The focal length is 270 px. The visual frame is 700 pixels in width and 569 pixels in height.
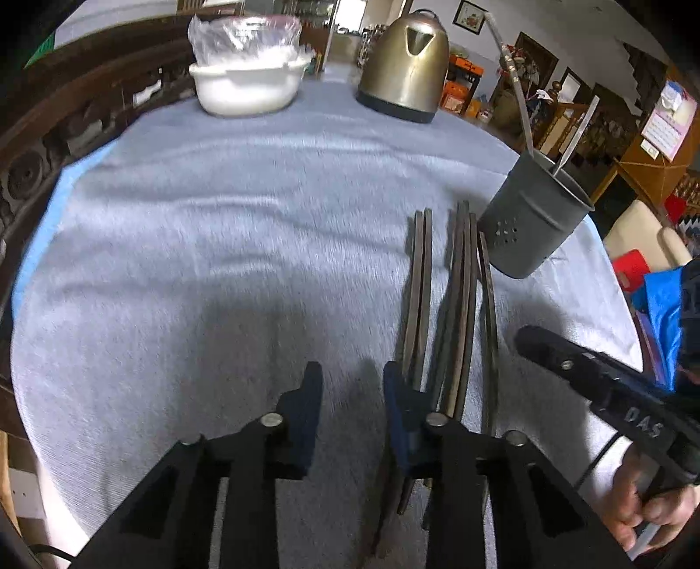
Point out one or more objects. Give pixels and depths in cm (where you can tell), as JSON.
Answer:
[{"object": "grey perforated utensil holder", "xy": [532, 223], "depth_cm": 16.4}, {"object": "plastic bag", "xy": [244, 42]}, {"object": "gold electric kettle", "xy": [407, 66]}, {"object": "grey-blue tablecloth", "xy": [219, 245], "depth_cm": 16.0}]

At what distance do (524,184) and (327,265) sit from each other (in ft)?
0.528

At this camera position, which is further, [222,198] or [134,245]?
[222,198]

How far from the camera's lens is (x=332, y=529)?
0.092 m

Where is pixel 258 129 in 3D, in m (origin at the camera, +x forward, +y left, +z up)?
(0.262, 0.108, 0.206)

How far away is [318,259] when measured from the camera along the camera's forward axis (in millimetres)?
170

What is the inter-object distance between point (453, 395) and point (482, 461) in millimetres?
80

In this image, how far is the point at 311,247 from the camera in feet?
0.570

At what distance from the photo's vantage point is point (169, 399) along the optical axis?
0.349 feet

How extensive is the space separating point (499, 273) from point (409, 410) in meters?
0.175

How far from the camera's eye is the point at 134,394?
0.101 m

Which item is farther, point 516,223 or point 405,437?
point 516,223

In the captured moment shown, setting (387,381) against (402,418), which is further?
(387,381)

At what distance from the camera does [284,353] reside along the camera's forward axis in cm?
13.4

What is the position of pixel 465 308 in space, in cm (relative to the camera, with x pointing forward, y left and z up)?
(16.4, -7.6, -0.5)

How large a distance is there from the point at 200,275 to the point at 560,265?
0.363 m

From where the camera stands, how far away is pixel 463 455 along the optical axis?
0.059 meters

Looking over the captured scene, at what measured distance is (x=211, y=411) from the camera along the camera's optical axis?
11.0 centimetres
